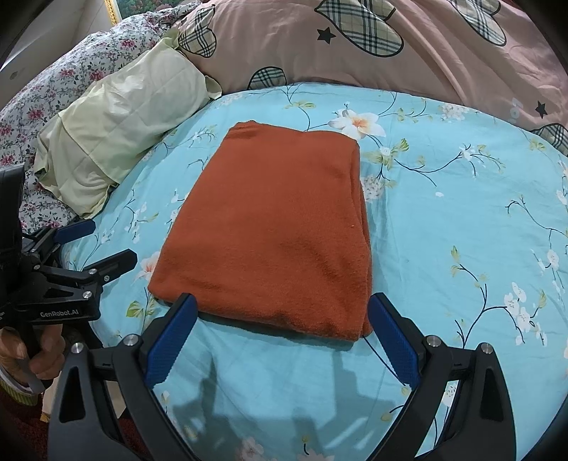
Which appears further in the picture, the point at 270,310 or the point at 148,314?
the point at 148,314

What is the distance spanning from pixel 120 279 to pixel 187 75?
61.9cm

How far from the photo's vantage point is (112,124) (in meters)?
0.37

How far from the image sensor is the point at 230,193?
265 mm

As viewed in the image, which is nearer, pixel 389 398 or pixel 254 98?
pixel 389 398

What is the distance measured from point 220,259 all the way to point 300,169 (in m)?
0.15

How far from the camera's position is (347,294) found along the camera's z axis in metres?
0.17

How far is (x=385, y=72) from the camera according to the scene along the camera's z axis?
0.35m

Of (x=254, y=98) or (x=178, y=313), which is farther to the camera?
(x=254, y=98)

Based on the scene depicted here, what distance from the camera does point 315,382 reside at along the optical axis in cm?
14.7

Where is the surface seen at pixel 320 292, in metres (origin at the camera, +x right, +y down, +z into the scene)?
(0.032, 0.049, 0.178)

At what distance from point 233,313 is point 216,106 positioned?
597 millimetres

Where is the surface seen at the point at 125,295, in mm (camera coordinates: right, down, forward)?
(-220, 87, 240)

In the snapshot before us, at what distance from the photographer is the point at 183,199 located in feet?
1.13

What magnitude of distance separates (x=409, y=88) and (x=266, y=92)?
14.40 inches

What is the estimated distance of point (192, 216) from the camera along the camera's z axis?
0.844ft

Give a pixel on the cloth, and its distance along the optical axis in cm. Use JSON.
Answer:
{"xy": [273, 230], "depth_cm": 21.9}

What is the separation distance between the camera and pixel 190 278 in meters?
0.21

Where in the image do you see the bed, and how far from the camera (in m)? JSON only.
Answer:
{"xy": [461, 219], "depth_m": 0.199}
